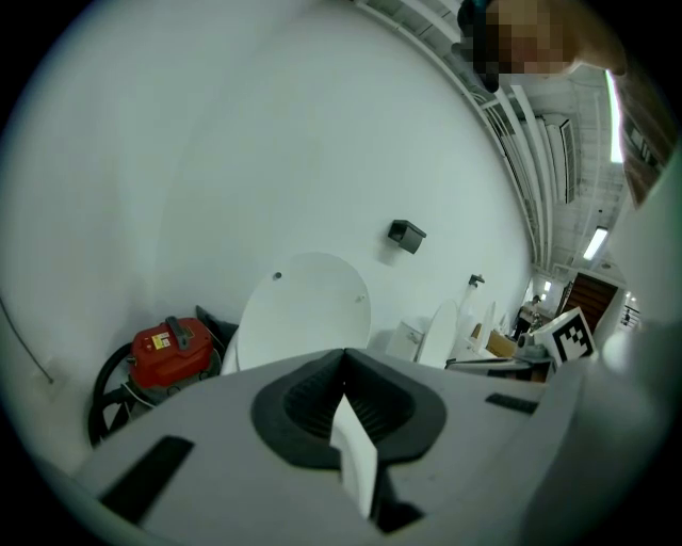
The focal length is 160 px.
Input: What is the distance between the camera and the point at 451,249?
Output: 1058mm
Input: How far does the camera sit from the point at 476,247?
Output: 1211mm
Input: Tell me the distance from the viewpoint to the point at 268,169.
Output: 554mm
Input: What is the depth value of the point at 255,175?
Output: 544mm
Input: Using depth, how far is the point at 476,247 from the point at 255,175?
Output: 1741mm
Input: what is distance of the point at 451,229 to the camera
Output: 1008mm
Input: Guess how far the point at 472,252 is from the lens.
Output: 1192mm
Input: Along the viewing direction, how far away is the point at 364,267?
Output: 827mm
